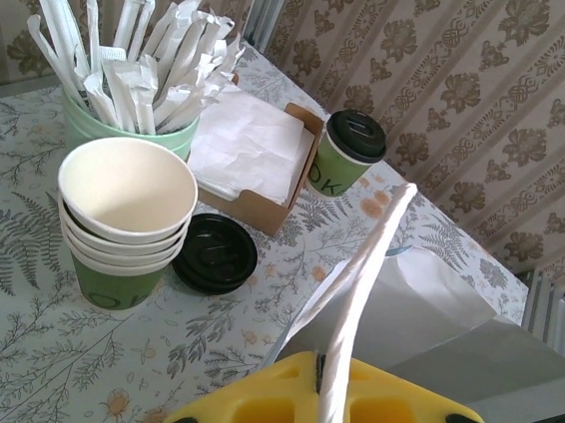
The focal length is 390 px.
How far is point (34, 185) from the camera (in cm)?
40.0
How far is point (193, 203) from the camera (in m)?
0.28
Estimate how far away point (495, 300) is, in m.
0.63
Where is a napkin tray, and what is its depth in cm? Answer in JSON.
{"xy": [252, 208], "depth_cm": 47.0}
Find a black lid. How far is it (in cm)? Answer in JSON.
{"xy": [355, 133], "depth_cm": 50.3}
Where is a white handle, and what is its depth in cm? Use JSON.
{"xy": [335, 389], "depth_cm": 7.2}
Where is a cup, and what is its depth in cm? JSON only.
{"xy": [129, 191], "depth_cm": 31.3}
